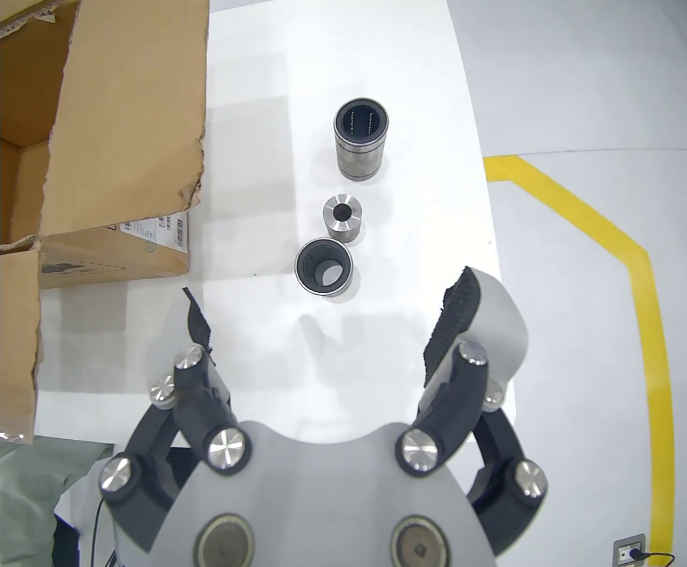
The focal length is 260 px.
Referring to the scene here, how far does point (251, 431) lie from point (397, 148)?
31.9cm

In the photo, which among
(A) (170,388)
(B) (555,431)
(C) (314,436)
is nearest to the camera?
(A) (170,388)

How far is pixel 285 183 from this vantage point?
1.016 feet

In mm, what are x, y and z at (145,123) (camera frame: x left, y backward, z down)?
(112, -148, -91)

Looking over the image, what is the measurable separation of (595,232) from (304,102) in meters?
1.054

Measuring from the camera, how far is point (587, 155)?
0.844 metres

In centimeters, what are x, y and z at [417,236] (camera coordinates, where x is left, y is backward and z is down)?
(-9.6, -28.5, -4.2)

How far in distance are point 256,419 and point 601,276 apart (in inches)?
43.76

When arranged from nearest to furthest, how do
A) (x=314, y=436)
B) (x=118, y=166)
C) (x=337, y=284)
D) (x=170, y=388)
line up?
(x=170, y=388)
(x=118, y=166)
(x=337, y=284)
(x=314, y=436)

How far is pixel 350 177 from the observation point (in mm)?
296

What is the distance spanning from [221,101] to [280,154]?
4.74 inches

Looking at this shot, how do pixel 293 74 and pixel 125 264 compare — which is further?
pixel 293 74

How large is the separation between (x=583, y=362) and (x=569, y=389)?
0.327ft

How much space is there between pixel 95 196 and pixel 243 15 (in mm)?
389

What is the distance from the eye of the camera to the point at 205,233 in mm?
313

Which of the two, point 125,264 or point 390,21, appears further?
point 390,21

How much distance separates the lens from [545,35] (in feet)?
3.119

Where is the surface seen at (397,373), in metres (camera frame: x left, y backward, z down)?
(-0.070, -0.270, 0.107)

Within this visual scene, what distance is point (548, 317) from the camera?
778mm

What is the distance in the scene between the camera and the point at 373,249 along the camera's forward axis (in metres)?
0.289

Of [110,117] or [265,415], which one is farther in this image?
[265,415]

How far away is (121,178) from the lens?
146 millimetres

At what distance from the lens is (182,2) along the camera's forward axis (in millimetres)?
159
